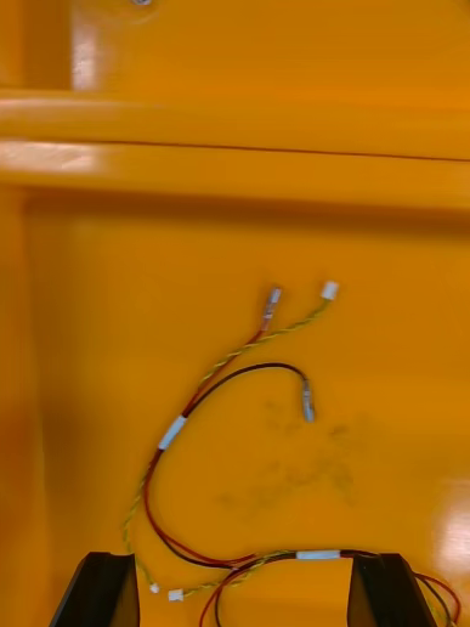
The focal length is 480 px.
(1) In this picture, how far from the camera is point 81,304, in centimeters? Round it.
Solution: 25 centimeters
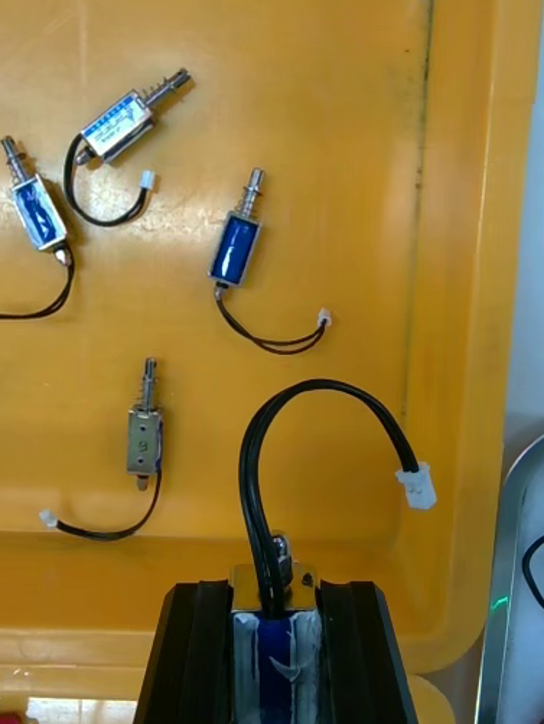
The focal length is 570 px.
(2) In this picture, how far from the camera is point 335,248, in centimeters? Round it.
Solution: 26 centimeters
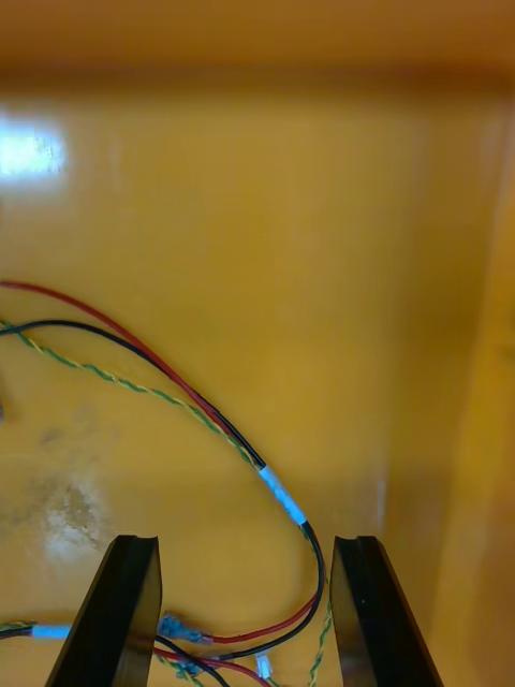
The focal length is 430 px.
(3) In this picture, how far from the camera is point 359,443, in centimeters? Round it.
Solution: 14 centimeters
